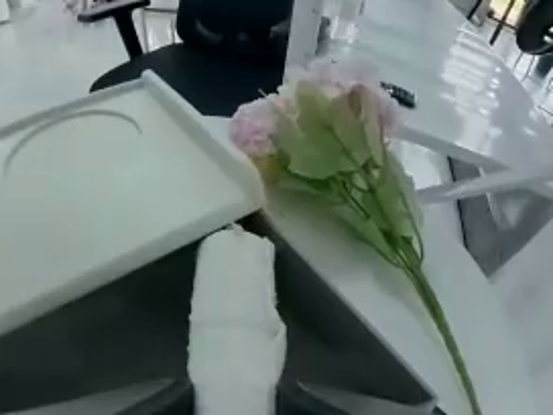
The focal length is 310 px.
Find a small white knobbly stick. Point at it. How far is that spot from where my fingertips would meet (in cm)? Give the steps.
Where the fingertips would meet: at (225, 374), depth: about 10.7 cm
Small white knobbly stick: at (234, 338), depth: about 10.6 cm
Ahead = object depth - fingertip depth = 10.6 - 10.7 = -0.1 cm
Right of the fingertips: about 0.4 cm
Down from the fingertips: about -1.4 cm
Distance = sqrt(ahead^2 + right^2 + down^2) = sqrt((-0.1)^2 + 0.4^2 + (-1.4)^2) = 1.5 cm
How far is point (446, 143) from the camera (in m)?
0.430
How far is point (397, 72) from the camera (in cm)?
55.5
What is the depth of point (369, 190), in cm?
20.0
